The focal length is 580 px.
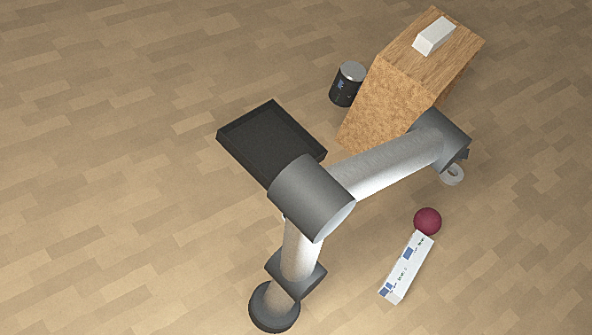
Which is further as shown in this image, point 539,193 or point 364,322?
point 539,193

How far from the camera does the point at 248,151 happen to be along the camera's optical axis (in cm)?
138.7

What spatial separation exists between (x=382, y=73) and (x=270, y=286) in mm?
524

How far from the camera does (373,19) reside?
182.8 cm

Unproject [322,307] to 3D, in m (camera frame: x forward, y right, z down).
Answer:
(1.203, 0.054, 0.290)

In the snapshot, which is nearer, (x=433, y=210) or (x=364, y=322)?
(x=364, y=322)

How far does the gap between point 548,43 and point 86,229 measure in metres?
1.647

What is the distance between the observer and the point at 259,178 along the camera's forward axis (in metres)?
1.336

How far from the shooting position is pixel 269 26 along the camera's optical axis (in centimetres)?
167.9

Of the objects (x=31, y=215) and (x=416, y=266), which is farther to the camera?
(x=416, y=266)

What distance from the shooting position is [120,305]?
109.9 cm

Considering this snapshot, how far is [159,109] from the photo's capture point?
4.577ft

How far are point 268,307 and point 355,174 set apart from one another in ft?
1.515

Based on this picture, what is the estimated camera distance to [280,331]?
1136 millimetres

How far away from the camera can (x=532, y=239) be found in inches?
57.69

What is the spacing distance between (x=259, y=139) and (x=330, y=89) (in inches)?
10.64

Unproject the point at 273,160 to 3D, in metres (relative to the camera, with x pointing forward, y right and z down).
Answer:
(1.391, -0.054, -0.016)
